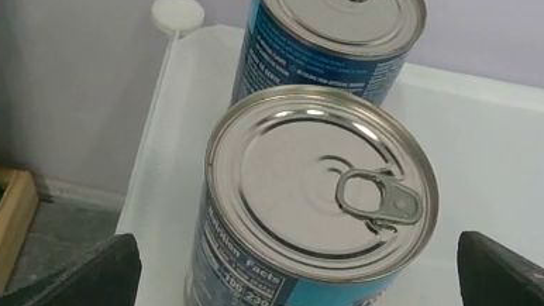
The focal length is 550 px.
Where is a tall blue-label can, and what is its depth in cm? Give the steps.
Position in the image: (338, 13)
Edges: (249, 13), (411, 45)
Apparent span = sqrt((411 - 249)^2 + (45 - 13)^2) = 165 px
Actual span: about 7.8 cm
Depth = focal length * actual span / apparent span = 550 * 7.8 / 165 = 26.0 cm
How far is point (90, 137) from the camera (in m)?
0.550
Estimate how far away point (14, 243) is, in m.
0.561
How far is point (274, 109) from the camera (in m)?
0.210
